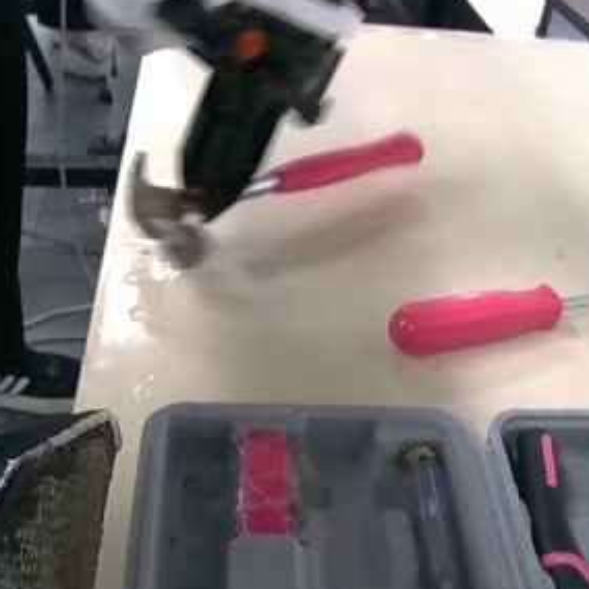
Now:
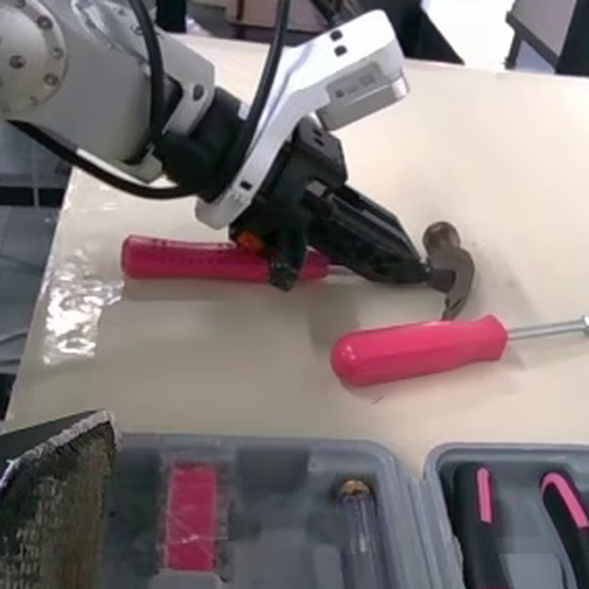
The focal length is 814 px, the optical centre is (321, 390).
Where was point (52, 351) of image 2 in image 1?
[118, 325]
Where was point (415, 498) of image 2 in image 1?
[482, 464]
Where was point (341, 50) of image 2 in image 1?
moved
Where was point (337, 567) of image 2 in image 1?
[408, 530]
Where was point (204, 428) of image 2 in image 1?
[270, 398]
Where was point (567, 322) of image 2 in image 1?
out of view
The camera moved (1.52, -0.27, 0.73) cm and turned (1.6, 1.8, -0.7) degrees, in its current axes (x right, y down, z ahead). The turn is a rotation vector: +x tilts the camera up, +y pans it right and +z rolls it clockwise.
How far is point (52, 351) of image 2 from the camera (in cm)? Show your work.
In image 1: (118, 325)
Lens distortion: small
Without the rotation = (118, 325) rotated by (-1.6, -1.8, 0.7) degrees = (92, 345)
Shift in x = 92 - 52 = 40 px
Pixels from centre = 92 - 321 = -229 px
Depth = (focal length * move right - pixels from centre * move ahead) / shift = (814 * 1.52 - (-229) * 0.73) / 40 = (1237.28 - (-167.17)) / 40 = 1404.45 / 40 = 35.1 cm
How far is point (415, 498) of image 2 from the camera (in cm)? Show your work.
In image 1: (482, 464)
Lens distortion: small
Without the rotation = (482, 464) rotated by (-1.6, -1.8, 0.7) degrees = (455, 488)
Shift in x = 455 - 415 = 40 px
Pixels from centre = 455 - 321 = 134 px
Depth = (focal length * move right - pixels from centre * move ahead) / shift = (814 * 1.52 - 134 * 0.73) / 40 = (1237.28 - 97.82) / 40 = 1139.46 / 40 = 28.5 cm
